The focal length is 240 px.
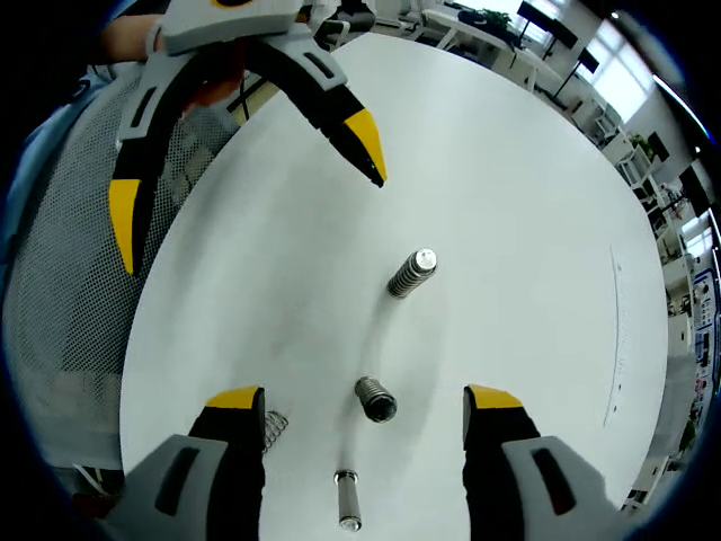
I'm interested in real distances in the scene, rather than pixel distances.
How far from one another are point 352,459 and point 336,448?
1.5 centimetres

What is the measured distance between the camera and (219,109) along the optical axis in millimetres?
184

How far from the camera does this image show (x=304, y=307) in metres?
0.165

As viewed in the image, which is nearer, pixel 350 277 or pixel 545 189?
pixel 350 277

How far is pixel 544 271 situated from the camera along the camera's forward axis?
201mm

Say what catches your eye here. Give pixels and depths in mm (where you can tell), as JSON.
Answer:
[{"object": "bare pin", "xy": [347, 498]}, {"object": "loose spring", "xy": [273, 424], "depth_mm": 133}]

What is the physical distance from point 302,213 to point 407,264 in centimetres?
10.4

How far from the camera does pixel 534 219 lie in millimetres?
219

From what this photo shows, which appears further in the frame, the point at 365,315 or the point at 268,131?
the point at 268,131

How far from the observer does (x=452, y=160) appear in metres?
0.225

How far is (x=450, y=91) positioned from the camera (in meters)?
0.281

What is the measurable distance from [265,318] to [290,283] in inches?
1.24

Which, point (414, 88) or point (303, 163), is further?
point (414, 88)

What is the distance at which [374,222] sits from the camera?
191mm

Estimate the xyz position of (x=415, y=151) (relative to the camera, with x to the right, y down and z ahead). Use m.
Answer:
(0.053, -0.134, 0.221)

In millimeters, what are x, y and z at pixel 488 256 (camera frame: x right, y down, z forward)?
(112, -21, 195)

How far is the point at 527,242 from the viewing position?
8.15 inches
